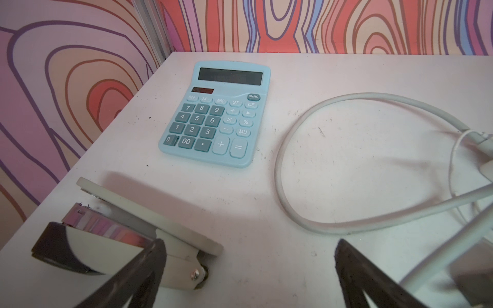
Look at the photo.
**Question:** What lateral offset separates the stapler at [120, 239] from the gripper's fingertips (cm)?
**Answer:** left 9.9 cm

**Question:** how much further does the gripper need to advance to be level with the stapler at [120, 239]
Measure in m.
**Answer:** approx. 0.028 m

